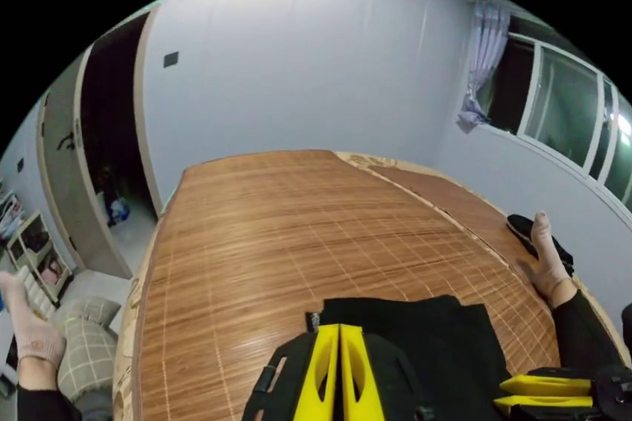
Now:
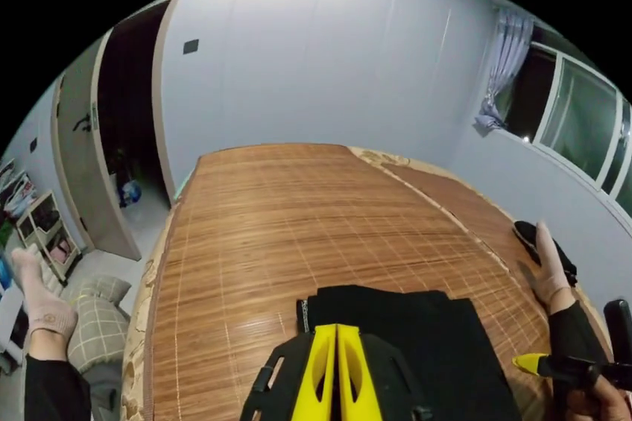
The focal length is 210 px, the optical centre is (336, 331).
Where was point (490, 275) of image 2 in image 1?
[492, 272]
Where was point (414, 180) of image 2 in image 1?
[403, 181]
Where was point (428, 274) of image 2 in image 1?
[430, 276]
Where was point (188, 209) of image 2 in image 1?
[172, 224]
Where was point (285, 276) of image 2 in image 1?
[278, 288]
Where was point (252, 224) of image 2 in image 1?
[240, 235]
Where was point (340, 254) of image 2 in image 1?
[336, 261]
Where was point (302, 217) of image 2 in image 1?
[292, 225]
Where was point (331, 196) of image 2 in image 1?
[321, 201]
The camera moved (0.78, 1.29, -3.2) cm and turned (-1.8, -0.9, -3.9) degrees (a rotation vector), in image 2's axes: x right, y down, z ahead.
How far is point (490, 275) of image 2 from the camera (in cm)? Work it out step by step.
Same point in image 1: (492, 272)
Lens distortion: too large to triangulate
Depth: about 56.0 cm
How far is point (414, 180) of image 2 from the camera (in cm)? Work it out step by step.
Same point in image 1: (403, 181)
Lens distortion: too large to triangulate
Depth: about 100.5 cm
